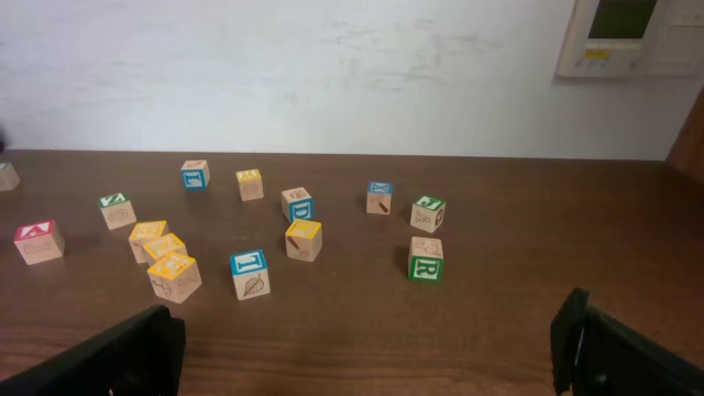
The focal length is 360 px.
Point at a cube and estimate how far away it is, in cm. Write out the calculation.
Location: (248, 263)
Edges: (245, 252), (255, 296)
Span in pixels = √((255 − 245)² + (296 − 252)²) = 45 px
True span ≈ 4.1 cm
Distance = focal length × true span ÷ span in pixels = 360 × 4.1 ÷ 45 = 32.8 cm
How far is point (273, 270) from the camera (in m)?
0.364
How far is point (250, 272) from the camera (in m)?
0.317
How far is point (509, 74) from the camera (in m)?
0.564
